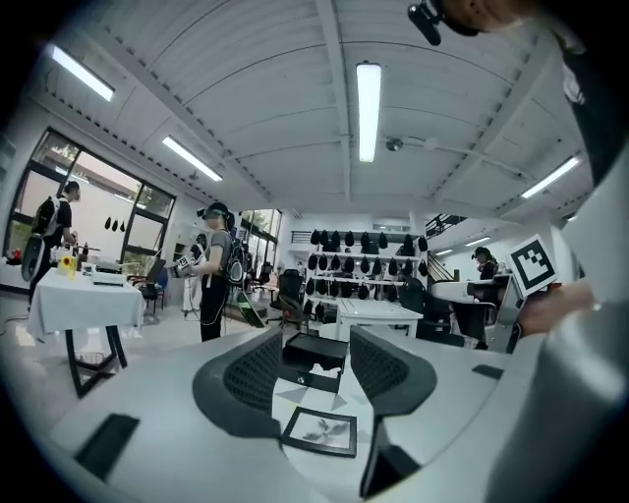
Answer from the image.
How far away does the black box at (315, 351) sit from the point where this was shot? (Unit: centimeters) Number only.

52.2

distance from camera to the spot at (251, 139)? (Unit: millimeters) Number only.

1823

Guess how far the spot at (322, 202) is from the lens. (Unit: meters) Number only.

3.298

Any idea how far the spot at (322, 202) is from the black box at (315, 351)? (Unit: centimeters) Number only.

318.3

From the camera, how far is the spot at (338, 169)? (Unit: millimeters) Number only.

2428

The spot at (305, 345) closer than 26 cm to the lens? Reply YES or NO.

NO.

